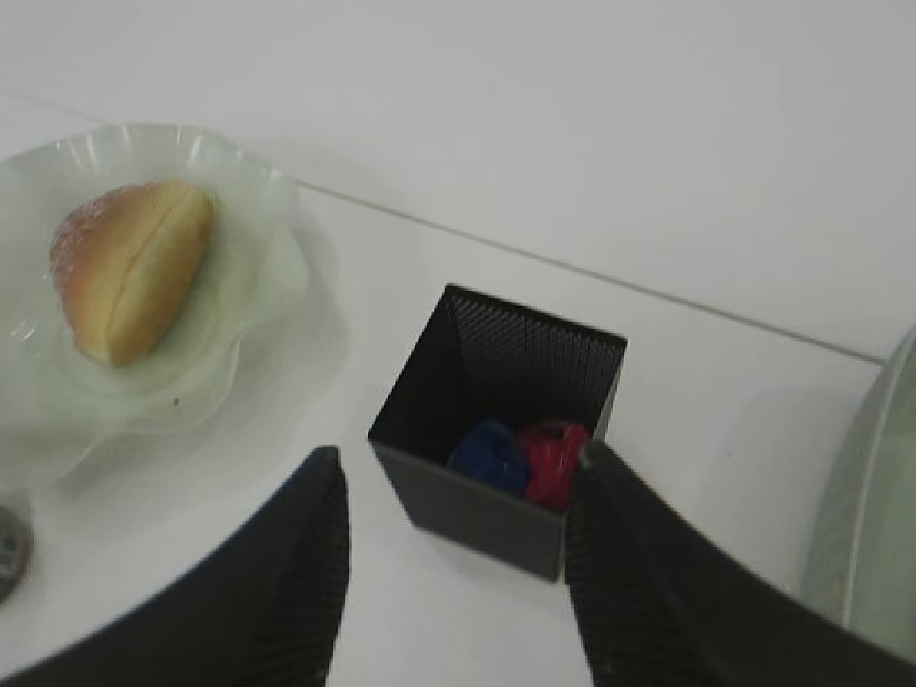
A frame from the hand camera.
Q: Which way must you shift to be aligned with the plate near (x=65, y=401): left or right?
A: left
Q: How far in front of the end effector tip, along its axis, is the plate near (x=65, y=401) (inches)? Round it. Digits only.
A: 9
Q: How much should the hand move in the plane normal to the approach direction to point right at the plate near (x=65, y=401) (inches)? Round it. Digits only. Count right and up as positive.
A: -8, -5
